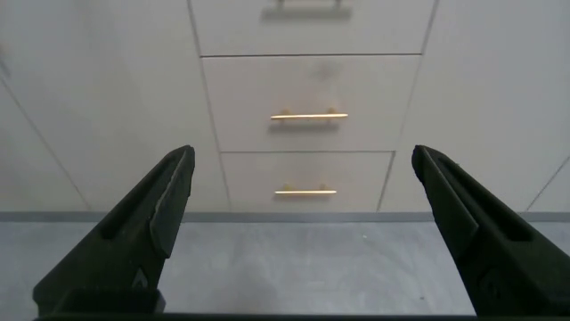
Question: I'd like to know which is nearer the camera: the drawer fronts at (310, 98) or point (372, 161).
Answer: The drawer fronts at (310, 98) is closer.

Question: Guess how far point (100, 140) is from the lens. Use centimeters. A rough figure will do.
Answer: The depth is 65 cm.

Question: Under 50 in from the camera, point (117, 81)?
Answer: yes

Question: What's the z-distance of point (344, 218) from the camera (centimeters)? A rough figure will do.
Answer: Somewhere near 83 cm.

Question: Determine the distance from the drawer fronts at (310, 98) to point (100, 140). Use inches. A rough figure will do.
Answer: Just about 19 in.

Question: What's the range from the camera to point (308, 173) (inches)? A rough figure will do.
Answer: Depth: 28 in.

